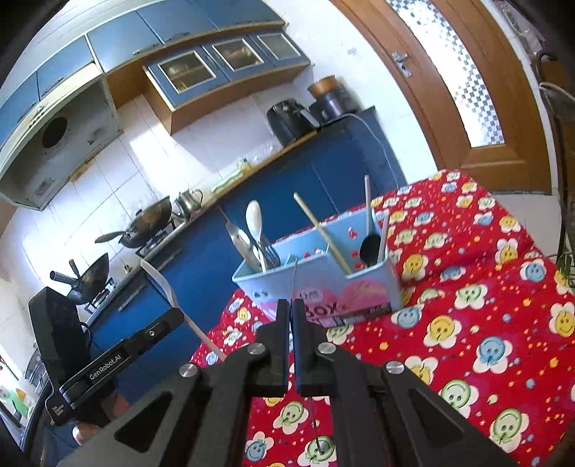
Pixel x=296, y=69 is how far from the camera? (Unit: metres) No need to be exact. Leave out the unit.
1.22

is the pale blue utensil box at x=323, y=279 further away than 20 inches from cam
No.

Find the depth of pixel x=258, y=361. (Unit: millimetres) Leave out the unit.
74

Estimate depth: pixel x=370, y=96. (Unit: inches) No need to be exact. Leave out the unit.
46

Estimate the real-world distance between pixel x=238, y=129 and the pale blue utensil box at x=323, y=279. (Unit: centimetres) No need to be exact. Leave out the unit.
141

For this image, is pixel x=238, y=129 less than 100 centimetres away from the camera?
No.

